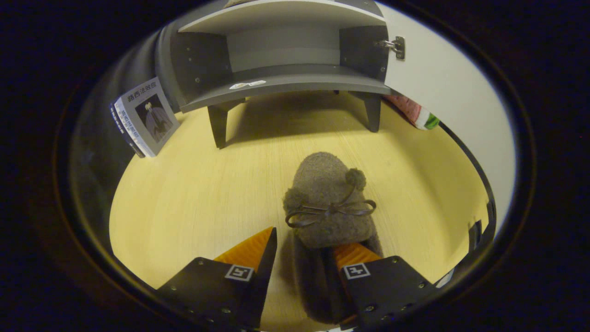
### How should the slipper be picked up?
Gently grip its side wall

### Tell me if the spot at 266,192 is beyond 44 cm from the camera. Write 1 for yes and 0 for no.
0

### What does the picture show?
A gripper with orange fingertips is at a fuzzy slipper with a bow on a light wooden surface, in front of a small open cabinet on legs.

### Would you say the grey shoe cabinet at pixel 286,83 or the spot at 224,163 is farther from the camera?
The spot at 224,163.

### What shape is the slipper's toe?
Rounded

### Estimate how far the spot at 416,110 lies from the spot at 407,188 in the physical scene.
27.7 cm.

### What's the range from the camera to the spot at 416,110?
28.2 cm.

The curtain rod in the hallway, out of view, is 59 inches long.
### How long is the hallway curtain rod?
59 inches

